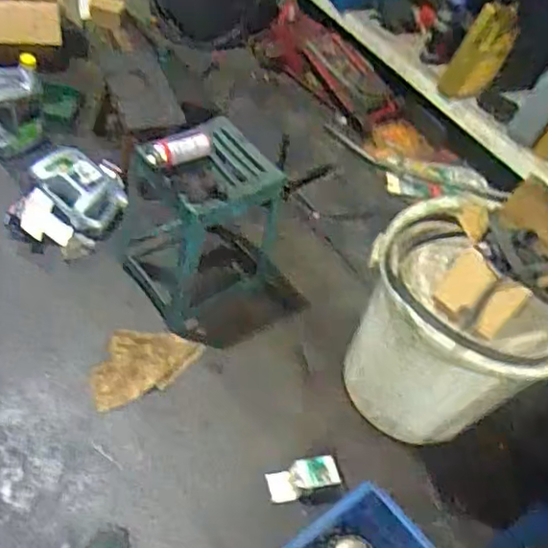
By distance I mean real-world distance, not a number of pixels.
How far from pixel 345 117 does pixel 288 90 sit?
0.817 ft

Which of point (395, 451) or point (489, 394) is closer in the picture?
point (489, 394)

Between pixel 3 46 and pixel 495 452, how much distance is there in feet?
7.379

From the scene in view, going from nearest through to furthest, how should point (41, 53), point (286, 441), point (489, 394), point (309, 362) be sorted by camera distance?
point (489, 394)
point (286, 441)
point (309, 362)
point (41, 53)

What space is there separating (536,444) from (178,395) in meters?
1.204

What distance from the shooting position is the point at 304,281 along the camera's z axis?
78.85 inches

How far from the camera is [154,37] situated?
2732mm

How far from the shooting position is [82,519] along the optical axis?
138.5 centimetres

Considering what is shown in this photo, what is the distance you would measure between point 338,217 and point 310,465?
3.086ft

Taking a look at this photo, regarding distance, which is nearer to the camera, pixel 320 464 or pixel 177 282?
pixel 320 464

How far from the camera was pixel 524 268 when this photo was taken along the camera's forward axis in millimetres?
1366

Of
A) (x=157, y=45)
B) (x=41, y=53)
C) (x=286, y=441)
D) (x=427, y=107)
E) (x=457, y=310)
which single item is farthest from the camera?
(x=157, y=45)

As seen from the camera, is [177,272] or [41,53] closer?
[177,272]

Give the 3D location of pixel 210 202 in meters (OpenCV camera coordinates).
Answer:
(-0.154, -0.169, 1.489)

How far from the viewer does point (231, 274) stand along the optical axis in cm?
194.5

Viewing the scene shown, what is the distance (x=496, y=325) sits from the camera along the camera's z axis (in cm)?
139.5

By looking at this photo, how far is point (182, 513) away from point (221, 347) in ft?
1.636

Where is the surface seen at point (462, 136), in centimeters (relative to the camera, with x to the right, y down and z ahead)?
(71.4, -52.3, 250.6)

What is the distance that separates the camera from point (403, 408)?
1579 millimetres

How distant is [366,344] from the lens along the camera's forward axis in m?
1.541

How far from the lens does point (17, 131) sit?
200.1cm

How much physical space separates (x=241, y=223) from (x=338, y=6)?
121.3 cm

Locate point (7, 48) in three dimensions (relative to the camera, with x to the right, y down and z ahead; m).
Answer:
(-0.979, -0.827, 2.229)
